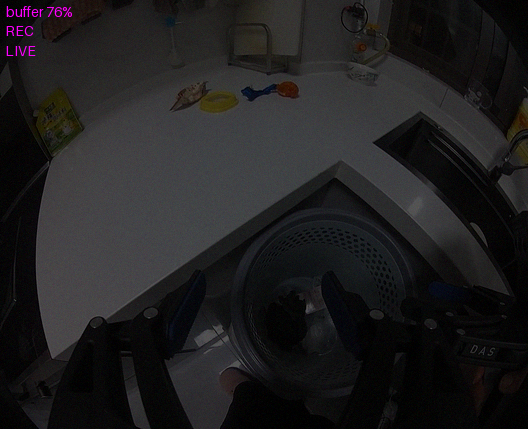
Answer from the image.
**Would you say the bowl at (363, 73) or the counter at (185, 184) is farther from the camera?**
the bowl

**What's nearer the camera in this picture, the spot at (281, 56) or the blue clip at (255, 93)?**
the blue clip at (255, 93)

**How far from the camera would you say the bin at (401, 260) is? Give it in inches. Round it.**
10 inches

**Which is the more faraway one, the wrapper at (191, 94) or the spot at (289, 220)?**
the wrapper at (191, 94)

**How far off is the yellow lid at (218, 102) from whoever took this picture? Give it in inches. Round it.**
13 inches

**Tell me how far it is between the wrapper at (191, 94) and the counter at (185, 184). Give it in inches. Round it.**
11 inches

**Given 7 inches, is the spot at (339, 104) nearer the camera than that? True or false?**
false

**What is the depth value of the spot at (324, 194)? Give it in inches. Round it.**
13 inches

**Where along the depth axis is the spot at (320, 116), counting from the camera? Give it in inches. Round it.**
13 inches

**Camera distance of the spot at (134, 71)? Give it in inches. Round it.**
15 inches

